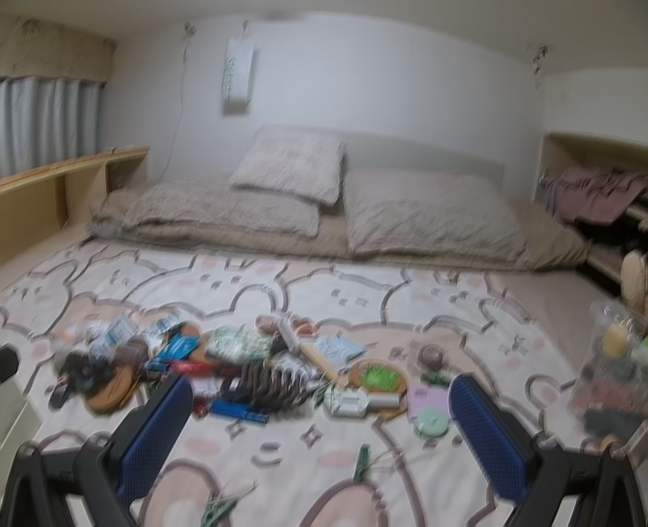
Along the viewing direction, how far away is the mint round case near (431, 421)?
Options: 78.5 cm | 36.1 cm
36.1 cm
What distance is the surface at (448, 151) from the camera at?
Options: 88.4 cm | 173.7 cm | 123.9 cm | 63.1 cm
123.9 cm
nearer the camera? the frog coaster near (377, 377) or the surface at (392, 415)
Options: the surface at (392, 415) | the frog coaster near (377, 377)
the surface at (392, 415)
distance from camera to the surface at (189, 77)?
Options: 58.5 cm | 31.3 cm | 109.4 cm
109.4 cm
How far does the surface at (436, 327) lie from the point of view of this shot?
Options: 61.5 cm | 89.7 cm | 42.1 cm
61.5 cm
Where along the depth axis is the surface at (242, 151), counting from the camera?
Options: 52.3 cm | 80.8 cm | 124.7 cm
124.7 cm
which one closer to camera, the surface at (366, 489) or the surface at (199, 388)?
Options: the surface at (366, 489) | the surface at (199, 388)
the surface at (366, 489)
